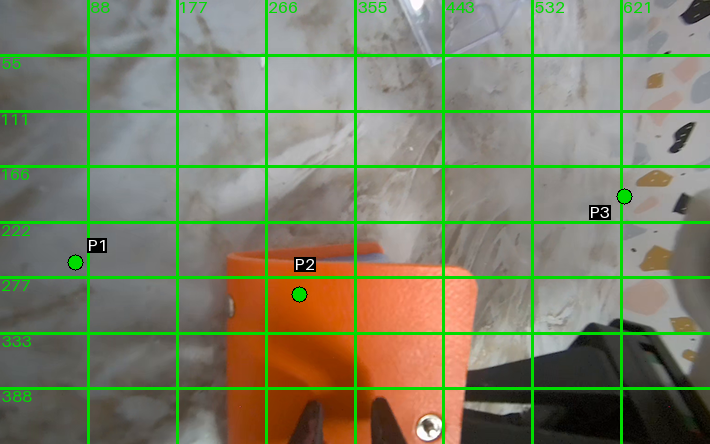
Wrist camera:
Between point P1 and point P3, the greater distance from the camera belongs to point P3.
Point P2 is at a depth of 3.4 in.
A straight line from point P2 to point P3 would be 22.2 in long.
